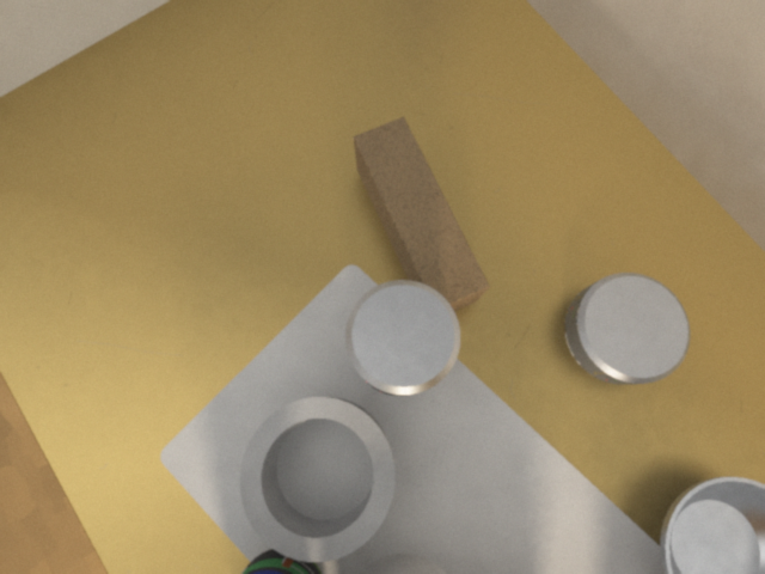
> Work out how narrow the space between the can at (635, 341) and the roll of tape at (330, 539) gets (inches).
6.4
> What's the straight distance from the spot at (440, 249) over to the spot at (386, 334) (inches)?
4.1
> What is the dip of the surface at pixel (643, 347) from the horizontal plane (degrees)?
0
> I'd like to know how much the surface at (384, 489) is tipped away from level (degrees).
0
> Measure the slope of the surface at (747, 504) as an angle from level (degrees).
47
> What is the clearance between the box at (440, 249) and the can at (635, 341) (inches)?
2.9
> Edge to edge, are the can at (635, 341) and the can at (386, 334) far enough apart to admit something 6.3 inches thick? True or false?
false
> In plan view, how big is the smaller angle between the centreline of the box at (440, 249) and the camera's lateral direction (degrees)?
66
